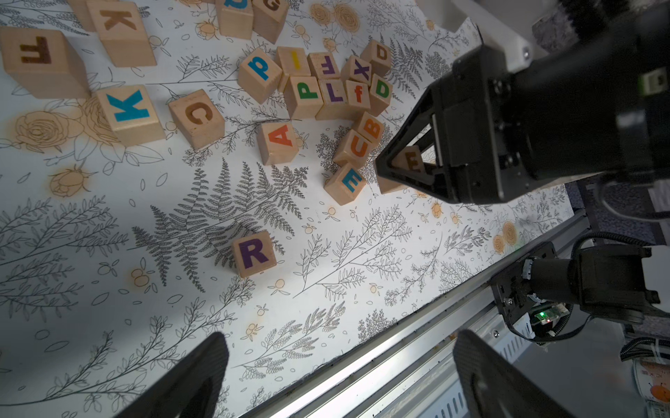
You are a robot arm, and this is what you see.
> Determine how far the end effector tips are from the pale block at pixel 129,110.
About 8.1 inches.
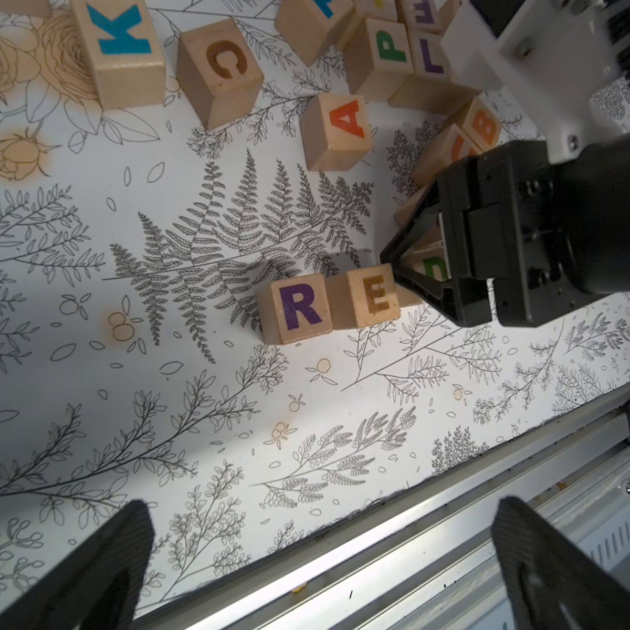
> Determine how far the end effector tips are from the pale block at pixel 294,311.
About 3.7 inches.
